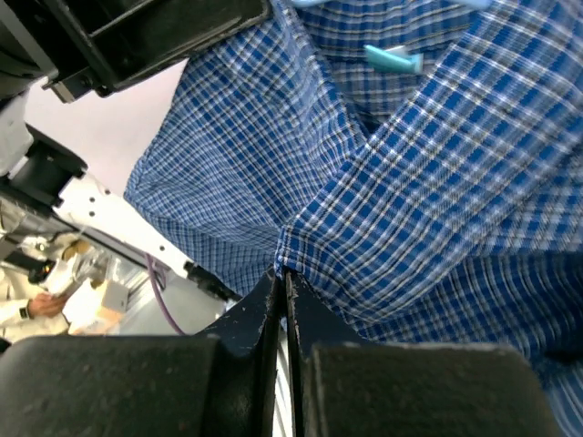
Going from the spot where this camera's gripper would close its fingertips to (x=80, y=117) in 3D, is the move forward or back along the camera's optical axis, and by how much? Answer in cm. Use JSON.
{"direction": "forward", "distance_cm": 48.0}

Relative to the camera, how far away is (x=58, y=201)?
1.501 ft

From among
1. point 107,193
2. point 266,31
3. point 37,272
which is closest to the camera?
point 266,31

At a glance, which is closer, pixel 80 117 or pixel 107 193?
pixel 107 193

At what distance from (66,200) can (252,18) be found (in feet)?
1.410

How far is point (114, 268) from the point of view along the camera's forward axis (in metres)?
1.079

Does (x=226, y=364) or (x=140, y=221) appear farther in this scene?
(x=140, y=221)

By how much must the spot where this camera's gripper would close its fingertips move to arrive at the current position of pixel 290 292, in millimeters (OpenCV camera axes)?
(3, 2, -37)

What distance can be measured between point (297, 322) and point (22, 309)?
147.3 cm

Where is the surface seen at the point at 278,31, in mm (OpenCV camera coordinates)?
(-6, -83, 154)

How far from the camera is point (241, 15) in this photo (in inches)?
5.52

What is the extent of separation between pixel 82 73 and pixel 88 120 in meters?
0.563

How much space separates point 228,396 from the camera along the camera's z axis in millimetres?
43

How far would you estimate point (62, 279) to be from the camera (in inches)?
49.18

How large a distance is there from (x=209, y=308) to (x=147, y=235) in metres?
0.250

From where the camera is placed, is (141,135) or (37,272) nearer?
(141,135)

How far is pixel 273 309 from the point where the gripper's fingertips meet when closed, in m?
0.049

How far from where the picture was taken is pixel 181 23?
0.146m

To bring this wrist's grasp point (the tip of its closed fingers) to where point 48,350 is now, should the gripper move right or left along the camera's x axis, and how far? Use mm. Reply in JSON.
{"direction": "left", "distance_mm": 19}

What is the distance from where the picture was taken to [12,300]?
120.5cm

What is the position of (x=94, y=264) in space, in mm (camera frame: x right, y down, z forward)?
(-664, 145, 1192)

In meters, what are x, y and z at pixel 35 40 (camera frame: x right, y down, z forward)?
(-0.107, -0.076, 0.148)

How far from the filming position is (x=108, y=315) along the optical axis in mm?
882

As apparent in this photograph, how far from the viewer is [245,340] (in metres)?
0.075

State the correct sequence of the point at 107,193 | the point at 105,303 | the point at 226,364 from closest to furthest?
the point at 226,364, the point at 107,193, the point at 105,303

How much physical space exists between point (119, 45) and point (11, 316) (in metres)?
1.402

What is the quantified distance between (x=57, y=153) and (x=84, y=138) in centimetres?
21.5
